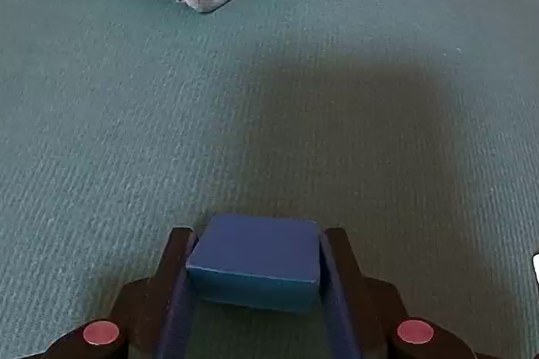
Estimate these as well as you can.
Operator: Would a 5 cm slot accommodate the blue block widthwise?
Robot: yep
